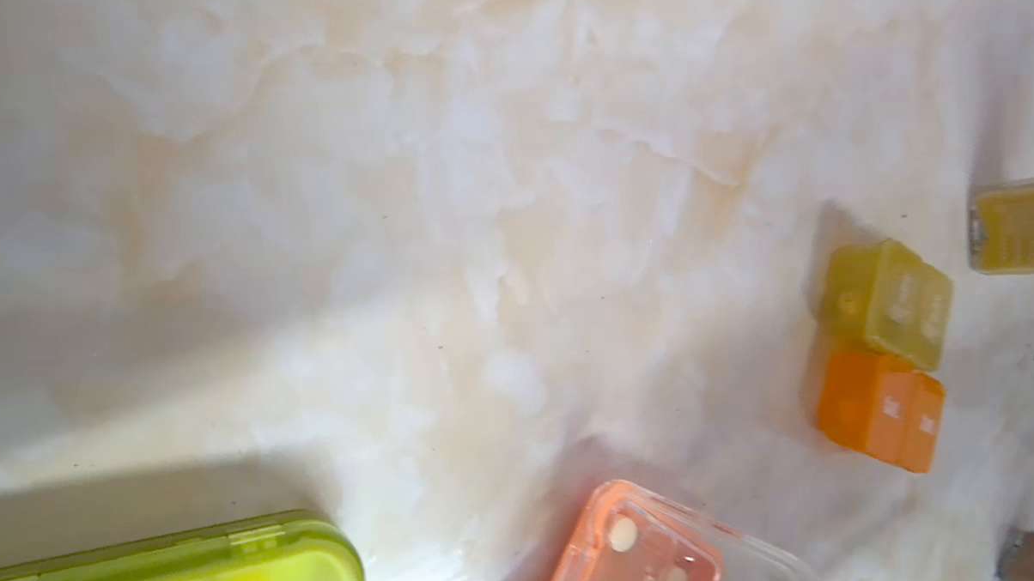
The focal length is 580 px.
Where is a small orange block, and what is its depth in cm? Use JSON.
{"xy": [883, 400], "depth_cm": 25.0}
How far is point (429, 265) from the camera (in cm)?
16.8
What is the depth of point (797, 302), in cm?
25.2
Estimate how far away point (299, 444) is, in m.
0.154
